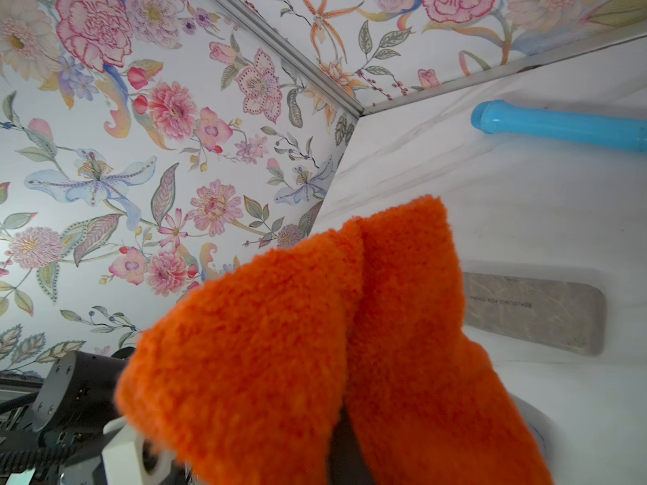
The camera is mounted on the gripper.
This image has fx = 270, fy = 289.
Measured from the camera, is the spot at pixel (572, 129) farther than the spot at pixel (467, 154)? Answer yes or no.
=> no
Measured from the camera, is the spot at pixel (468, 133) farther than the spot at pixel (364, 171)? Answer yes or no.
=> no
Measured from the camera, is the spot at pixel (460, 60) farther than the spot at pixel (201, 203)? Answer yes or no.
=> no
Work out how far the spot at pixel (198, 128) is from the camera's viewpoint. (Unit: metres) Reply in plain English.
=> Around 0.701m.
